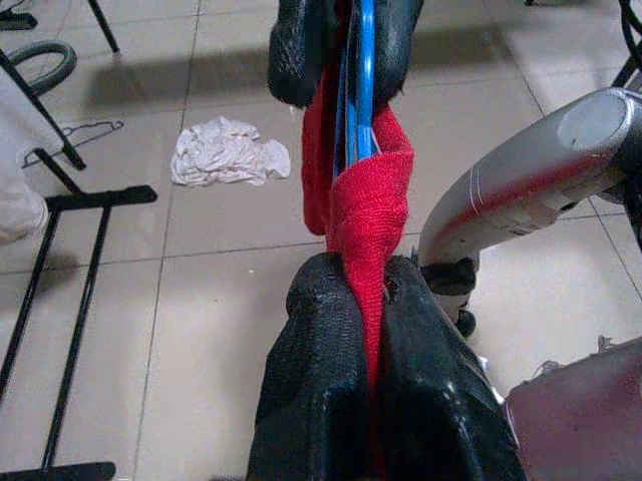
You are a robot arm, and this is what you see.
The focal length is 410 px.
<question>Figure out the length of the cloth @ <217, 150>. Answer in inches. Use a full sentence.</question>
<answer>The estimated length of the cloth @ <217, 150> is 13 in.</answer>
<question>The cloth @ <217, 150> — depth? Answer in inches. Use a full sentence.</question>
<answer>The distance between the lens and the cloth @ <217, 150> is 47 in.</answer>
